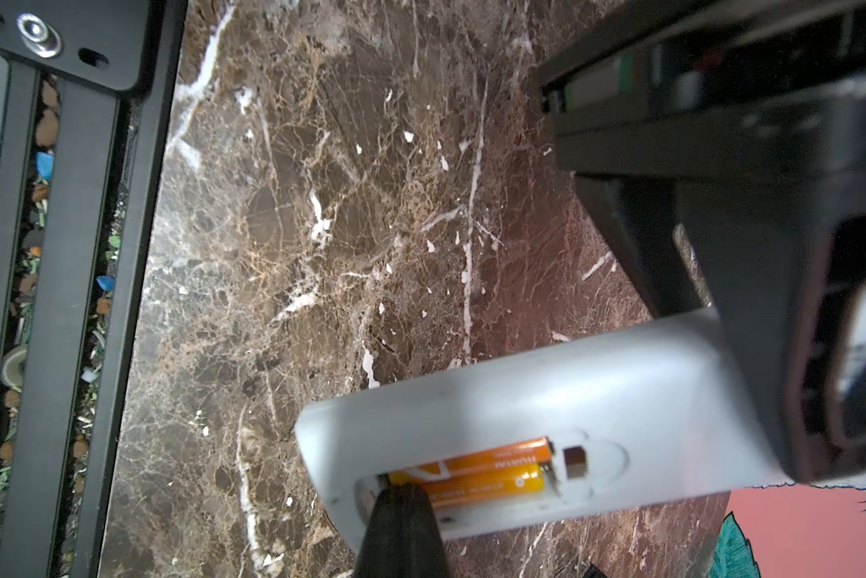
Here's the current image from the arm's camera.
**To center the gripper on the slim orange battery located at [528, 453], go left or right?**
right

